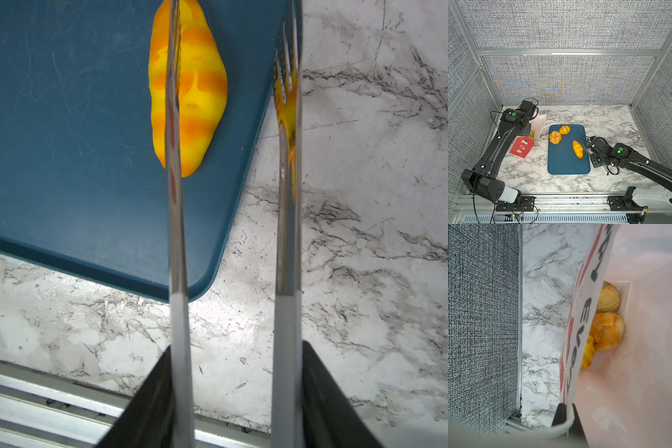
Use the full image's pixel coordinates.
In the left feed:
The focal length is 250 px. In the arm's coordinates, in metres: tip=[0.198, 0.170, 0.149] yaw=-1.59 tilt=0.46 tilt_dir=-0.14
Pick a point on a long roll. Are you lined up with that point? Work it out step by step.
Long roll: at (197, 97)
Spot straight below the gripper: (229, 274)
Error right in the picture: about -0.026 m
Error up in the picture: about 0.134 m
Picture right, in the arm's axes = (cos(yaw), sin(yaw)) = (cos(-1.59), sin(-1.59)) = (-0.019, -1.000)
Picture up, in the arm's axes = (-sin(yaw), cos(yaw)) = (1.000, -0.019)
Move = error right * picture right + error up * picture up = -0.026 * (-0.019, -1.000) + 0.134 * (1.000, -0.019) = (0.134, 0.023) m
Goal = tip + move = (0.198, 0.170) + (0.134, 0.023) = (0.332, 0.193) m
Length of the move = sqrt(0.134^2 + 0.023^2) = 0.136 m
Lined up (within 0.02 m)? 0.136 >= 0.02, so no
